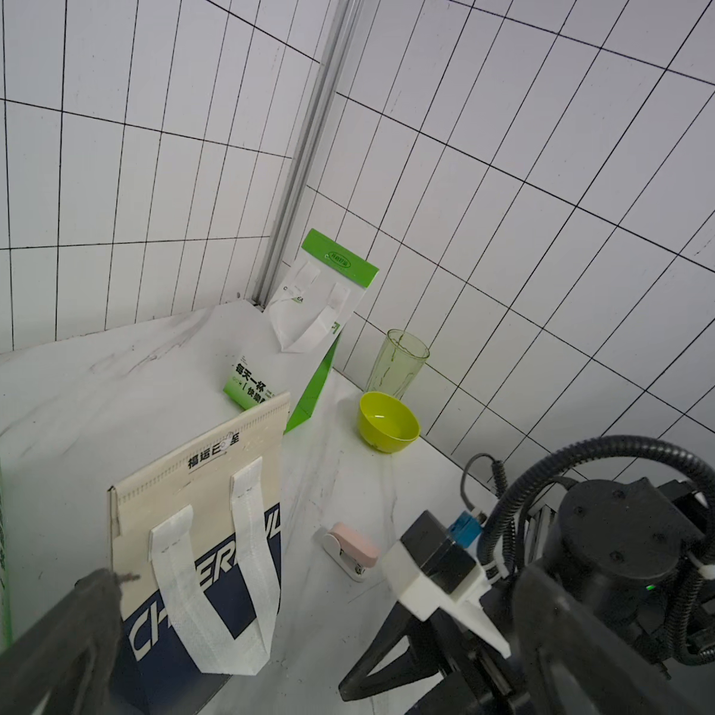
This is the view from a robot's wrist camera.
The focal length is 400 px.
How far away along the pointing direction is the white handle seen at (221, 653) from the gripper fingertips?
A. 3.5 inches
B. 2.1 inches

A

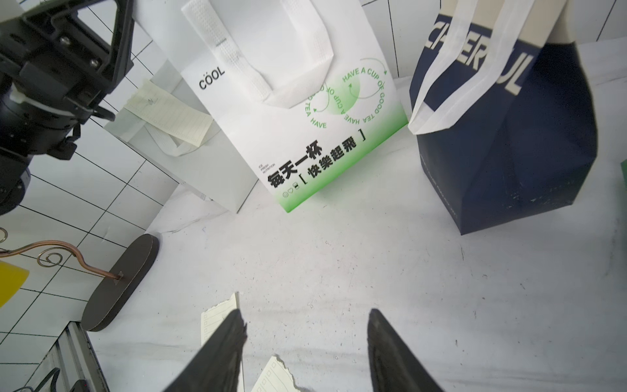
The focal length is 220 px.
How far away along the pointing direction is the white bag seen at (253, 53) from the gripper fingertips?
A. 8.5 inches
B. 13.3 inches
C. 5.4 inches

A

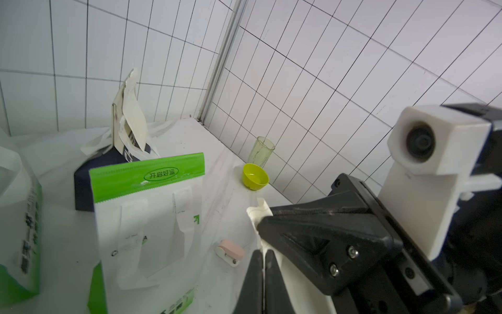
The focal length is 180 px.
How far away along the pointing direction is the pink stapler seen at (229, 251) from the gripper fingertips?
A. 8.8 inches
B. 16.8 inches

A

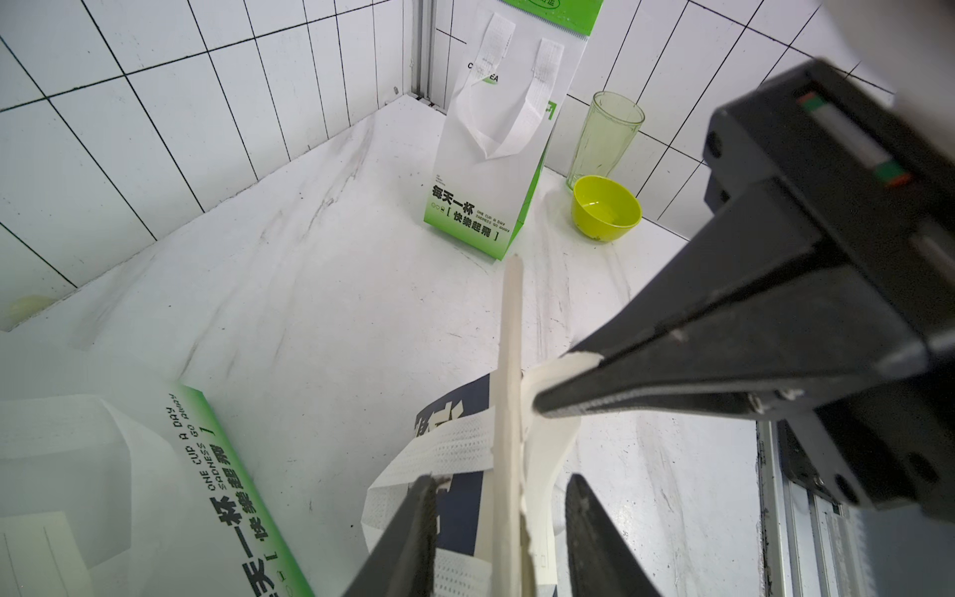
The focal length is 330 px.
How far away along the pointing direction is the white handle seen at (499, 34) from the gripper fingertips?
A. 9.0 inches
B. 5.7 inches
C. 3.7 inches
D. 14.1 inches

D

